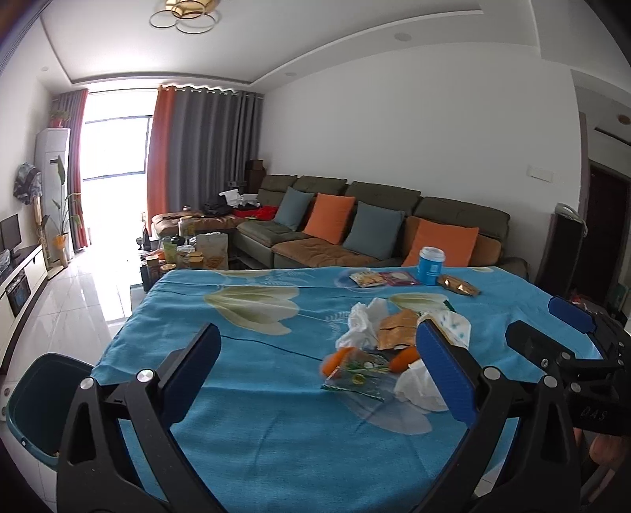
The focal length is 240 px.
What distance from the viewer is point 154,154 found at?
105.90 inches

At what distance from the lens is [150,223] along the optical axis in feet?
9.550

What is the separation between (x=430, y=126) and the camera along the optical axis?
166.4cm

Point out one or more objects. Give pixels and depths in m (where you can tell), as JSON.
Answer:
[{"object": "clear crinkly wrapper", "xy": [357, 379]}, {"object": "brown packet", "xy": [396, 328], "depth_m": 0.288}, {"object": "dark bin", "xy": [36, 403]}]

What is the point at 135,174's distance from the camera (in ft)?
8.953

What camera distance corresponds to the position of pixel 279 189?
284.9 cm

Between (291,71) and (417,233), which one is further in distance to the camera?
(291,71)

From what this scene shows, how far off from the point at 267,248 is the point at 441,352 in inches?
75.01

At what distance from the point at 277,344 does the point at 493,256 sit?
4.669 ft

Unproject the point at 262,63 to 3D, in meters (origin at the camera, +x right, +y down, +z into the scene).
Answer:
(-0.721, -2.494, 2.368)

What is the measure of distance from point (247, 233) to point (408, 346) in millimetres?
2106

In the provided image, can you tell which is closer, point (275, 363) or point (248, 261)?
point (275, 363)

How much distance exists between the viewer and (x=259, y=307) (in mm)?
350

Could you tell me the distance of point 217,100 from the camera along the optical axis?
3026mm

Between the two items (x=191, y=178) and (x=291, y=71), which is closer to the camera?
(x=291, y=71)

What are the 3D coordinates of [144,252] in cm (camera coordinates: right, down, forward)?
(-110.1, -1.5, 124.8)

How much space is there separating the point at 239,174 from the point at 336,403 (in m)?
3.996

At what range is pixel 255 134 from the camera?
3.642 metres
